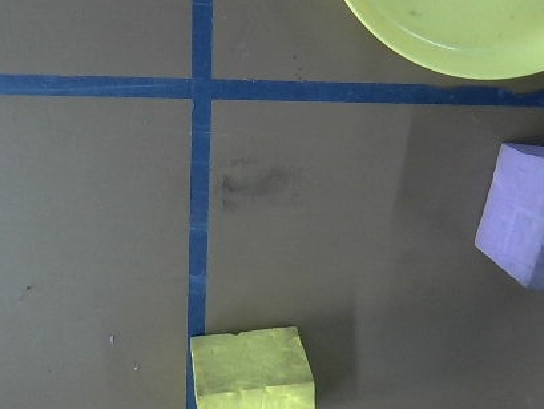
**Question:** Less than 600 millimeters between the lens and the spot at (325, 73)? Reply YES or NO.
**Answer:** YES

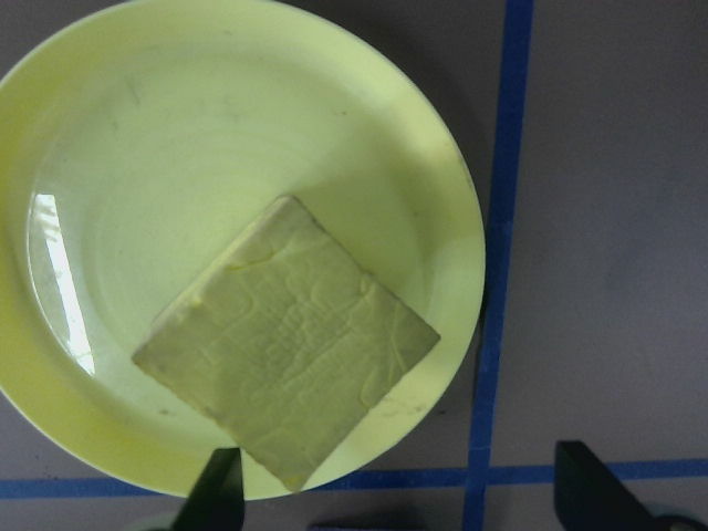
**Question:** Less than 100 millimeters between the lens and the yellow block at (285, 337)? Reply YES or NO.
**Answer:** NO

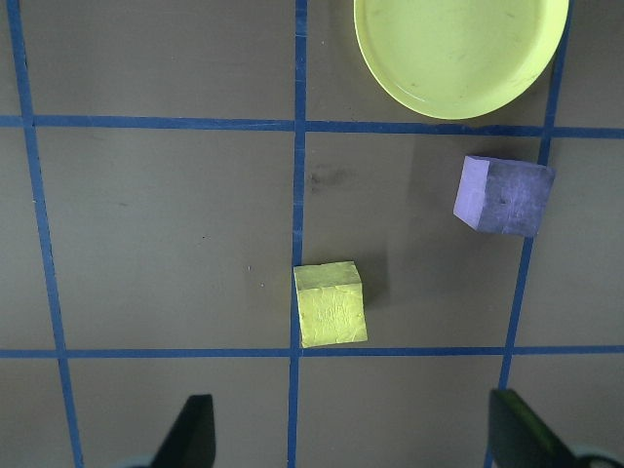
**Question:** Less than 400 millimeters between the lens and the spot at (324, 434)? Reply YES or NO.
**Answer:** NO

